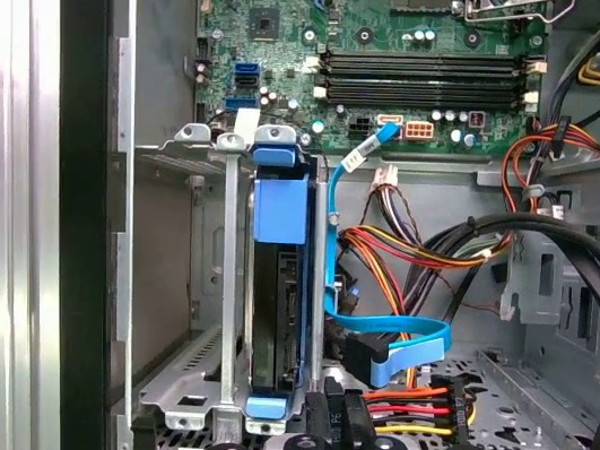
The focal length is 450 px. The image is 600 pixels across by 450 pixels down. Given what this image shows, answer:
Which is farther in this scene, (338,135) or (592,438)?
(338,135)

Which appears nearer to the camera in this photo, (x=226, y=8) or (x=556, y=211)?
(x=556, y=211)

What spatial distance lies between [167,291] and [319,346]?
5.17 inches

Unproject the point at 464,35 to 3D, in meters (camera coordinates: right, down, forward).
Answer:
(0.116, -0.133, 0.316)

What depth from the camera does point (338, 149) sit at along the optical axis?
32.6cm

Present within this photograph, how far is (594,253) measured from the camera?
8.60 inches

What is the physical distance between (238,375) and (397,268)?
16.4 cm

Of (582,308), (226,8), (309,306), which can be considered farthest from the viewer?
(226,8)

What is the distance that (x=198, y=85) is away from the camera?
0.329 metres

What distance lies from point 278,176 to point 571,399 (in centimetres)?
22.1

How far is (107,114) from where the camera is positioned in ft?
0.577

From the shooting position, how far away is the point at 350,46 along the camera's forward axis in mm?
321

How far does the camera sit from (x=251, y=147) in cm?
18.9

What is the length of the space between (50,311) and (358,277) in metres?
0.252

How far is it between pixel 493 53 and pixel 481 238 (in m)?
0.131

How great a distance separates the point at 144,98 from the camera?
251 mm

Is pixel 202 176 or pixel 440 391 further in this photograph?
pixel 202 176

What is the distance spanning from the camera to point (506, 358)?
332mm

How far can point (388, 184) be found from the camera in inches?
12.44

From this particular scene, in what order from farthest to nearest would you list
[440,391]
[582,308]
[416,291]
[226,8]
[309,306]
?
1. [226,8]
2. [582,308]
3. [416,291]
4. [309,306]
5. [440,391]

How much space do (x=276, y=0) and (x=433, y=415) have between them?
0.954 ft

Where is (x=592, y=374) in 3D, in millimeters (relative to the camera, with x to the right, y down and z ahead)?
(161, 82, 238)

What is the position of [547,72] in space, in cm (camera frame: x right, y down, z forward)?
(17.9, -11.0, 32.0)
